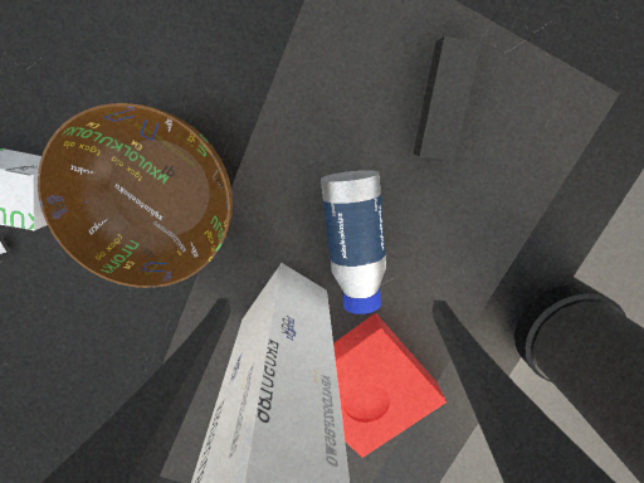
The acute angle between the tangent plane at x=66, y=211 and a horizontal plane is 75°.
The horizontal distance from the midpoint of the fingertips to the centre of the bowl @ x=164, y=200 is 12.4cm.
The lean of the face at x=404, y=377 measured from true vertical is 90°.
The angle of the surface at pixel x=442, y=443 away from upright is 90°.
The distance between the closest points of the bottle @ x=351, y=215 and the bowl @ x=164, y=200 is 6.3cm.
